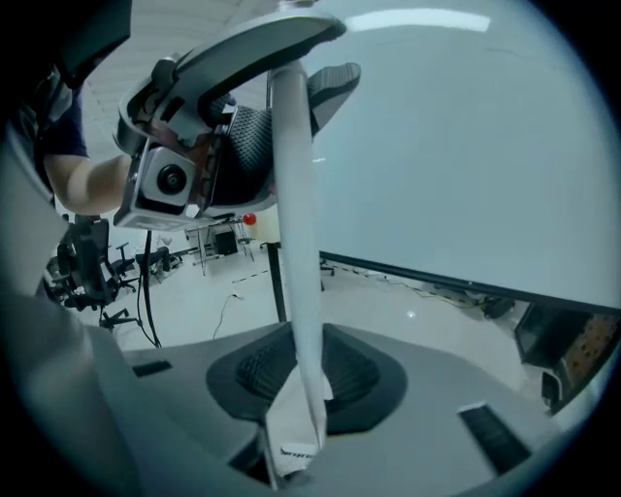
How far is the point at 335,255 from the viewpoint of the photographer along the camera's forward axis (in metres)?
0.340

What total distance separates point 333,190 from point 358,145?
4.13 inches

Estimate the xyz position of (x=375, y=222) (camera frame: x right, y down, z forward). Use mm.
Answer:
(126, -46, 262)

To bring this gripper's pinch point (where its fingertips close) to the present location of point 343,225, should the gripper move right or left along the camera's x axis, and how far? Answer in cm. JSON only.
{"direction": "right", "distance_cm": 8.0}

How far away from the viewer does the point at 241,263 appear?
253.8cm

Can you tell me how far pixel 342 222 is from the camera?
0.306m

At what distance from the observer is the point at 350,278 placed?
1.878 metres

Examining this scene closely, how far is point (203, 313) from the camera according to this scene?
4.229 feet

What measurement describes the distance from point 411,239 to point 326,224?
0.591 ft

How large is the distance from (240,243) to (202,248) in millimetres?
890

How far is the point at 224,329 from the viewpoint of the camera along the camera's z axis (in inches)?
43.85

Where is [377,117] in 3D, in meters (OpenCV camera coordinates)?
(0.126, -0.235, 0.200)

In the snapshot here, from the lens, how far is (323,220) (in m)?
0.334

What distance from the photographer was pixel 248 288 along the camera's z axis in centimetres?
175.3

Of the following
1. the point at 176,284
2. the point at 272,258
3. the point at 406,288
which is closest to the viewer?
the point at 272,258

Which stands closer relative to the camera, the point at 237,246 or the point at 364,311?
the point at 364,311

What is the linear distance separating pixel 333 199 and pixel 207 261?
3.182 metres

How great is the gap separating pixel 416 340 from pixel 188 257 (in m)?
4.166

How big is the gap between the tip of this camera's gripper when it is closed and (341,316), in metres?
1.307

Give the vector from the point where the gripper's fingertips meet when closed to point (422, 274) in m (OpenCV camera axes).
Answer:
(0.216, -0.002, 0.121)

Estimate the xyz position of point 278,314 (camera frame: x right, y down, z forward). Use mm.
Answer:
(-127, 290, 580)

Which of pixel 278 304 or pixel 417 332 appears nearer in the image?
pixel 278 304

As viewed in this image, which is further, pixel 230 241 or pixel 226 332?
pixel 230 241

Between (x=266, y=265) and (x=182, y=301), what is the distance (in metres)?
1.361

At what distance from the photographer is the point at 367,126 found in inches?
8.54

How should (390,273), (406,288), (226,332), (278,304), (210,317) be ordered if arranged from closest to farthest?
(390,273), (278,304), (226,332), (210,317), (406,288)

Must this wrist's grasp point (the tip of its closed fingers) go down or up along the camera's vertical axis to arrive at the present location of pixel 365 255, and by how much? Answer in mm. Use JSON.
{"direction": "up", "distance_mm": 34}
